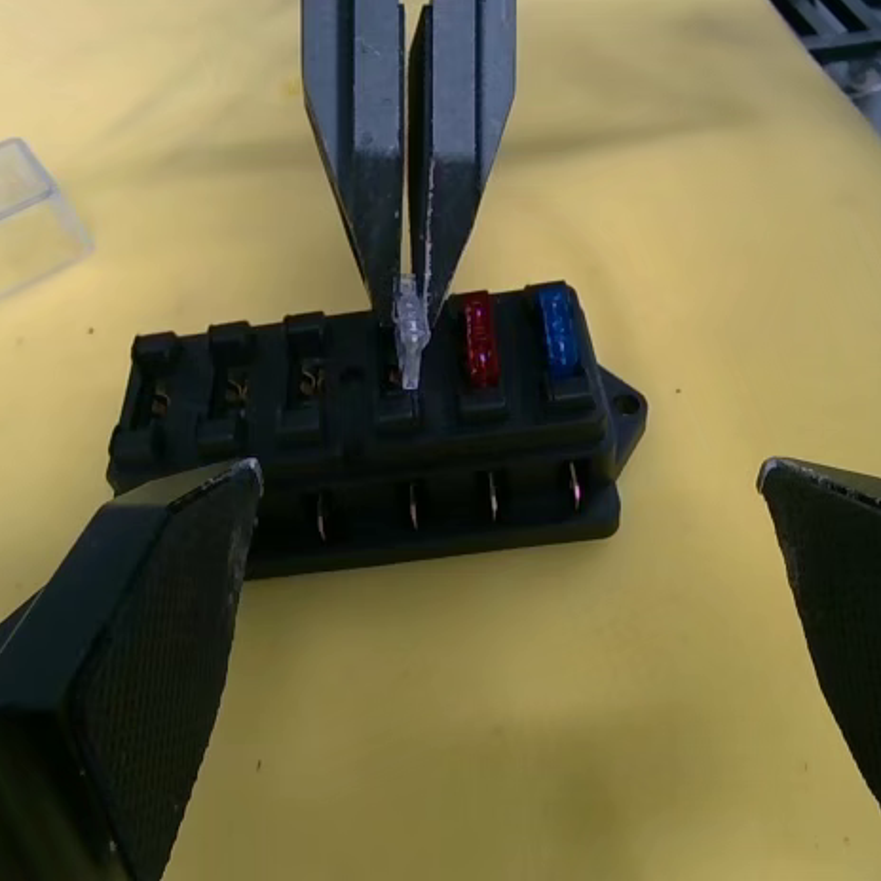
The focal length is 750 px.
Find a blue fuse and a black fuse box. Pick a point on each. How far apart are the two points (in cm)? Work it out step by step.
Blue fuse: pixel (551, 297), depth ≈ 14.1 cm
Black fuse box: pixel (384, 473), depth ≈ 13.2 cm
Gap across the image ≈ 4.5 cm
Depth gap = 14.1 − 13.2 = 0.9 cm
Total distance = √(gap across the image² + depth gap²) = √(4.5² + 0.9²) = 4.6 cm
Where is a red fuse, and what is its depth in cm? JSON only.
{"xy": [475, 306], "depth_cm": 14.1}
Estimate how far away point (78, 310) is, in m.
0.192
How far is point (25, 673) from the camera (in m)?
0.057
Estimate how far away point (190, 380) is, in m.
0.146
